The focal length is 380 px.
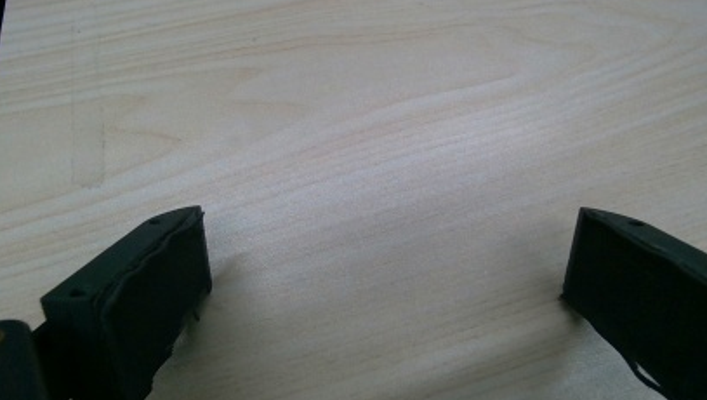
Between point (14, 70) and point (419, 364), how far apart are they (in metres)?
0.180

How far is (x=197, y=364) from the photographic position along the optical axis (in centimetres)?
10.3

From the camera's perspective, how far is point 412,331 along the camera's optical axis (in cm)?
10.6

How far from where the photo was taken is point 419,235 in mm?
118

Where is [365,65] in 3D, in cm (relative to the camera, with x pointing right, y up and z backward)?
(0.5, 5.2, -14.7)

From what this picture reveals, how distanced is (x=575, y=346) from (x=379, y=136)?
87 mm

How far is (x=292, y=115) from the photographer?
13.7 cm

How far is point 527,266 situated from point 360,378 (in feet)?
0.195

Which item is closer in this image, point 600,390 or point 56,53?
point 600,390

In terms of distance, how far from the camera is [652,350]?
70 mm

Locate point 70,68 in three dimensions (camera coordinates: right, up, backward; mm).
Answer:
(-108, 50, -143)

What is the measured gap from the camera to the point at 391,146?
131mm

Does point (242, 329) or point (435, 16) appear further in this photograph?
point (435, 16)

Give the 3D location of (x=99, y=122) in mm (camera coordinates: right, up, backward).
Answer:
(-90, 27, -132)

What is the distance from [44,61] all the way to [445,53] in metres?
0.155

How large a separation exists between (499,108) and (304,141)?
0.237 feet

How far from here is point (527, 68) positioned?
146 millimetres

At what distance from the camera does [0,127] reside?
5.20 inches

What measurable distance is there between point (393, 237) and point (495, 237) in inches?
1.26

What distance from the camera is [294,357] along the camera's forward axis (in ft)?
0.340

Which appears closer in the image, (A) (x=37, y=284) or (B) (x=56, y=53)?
(A) (x=37, y=284)
